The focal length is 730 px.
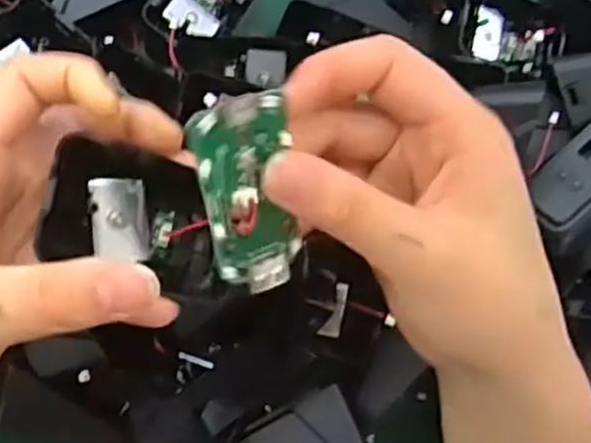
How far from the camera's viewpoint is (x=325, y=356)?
0.387m

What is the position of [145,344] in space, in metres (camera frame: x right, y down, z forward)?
(-0.070, 0.057, 0.336)

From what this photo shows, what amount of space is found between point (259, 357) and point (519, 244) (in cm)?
15.7

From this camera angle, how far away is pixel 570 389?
27.5 centimetres

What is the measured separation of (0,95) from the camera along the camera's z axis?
22.5 cm

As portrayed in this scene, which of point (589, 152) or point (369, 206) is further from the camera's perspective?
point (589, 152)

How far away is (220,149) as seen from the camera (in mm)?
216

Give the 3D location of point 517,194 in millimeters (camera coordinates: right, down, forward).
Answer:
(71, -9, 248)

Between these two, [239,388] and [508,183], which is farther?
[239,388]

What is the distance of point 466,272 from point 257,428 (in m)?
0.191

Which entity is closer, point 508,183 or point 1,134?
point 1,134

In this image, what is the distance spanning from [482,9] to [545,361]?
9.13 inches

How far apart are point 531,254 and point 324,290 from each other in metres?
0.144

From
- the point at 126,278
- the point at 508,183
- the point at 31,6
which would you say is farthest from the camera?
the point at 31,6

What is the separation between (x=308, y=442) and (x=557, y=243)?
0.154 meters

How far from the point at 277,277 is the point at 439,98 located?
0.253 feet

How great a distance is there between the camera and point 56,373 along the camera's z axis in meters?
0.342

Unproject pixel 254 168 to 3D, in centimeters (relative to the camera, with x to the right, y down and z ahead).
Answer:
(-1.3, -1.6, 22.4)

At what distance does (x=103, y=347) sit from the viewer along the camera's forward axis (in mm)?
340

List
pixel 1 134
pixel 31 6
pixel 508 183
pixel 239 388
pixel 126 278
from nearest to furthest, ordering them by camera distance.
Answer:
1. pixel 126 278
2. pixel 1 134
3. pixel 508 183
4. pixel 31 6
5. pixel 239 388

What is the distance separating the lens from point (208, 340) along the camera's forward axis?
1.125 feet

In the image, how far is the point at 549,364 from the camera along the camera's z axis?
0.259m

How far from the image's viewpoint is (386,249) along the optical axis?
0.228 metres
